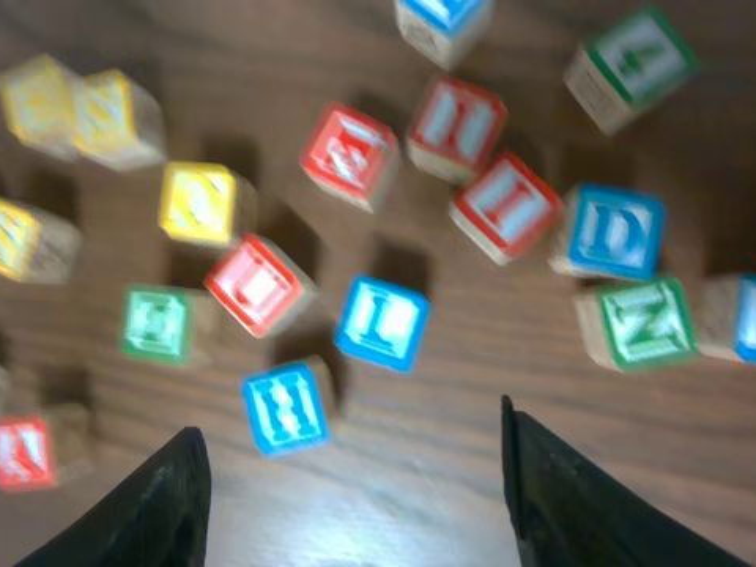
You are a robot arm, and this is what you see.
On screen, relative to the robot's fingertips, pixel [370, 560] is lower.
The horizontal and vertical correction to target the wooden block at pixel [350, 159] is 0.2 centimeters right and 3.0 centimeters up.
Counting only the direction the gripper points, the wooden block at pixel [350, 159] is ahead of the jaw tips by 13.9 centimeters.
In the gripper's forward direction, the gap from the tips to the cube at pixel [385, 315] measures 10.7 centimeters.
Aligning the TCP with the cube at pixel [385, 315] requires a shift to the right.
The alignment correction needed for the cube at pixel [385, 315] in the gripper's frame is 1.6 centimeters right and 2.5 centimeters down.
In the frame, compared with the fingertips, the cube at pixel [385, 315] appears higher.
